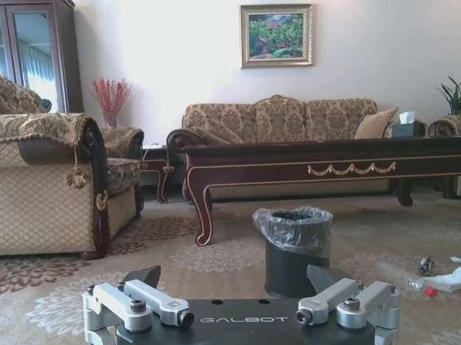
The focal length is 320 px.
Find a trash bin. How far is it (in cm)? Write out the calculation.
Location: (298, 234)
Edge pixels: (265, 254), (330, 250)
Apparent span = √((330 - 265)² + (254 - 250)²) = 65 px
True span ≈ 20.7 cm
Depth = focal length · true span / apparent span = 320 · 20.7 / 65 = 101.9 cm
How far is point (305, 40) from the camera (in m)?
3.506
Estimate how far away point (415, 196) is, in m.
2.794
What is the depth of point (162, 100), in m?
3.582
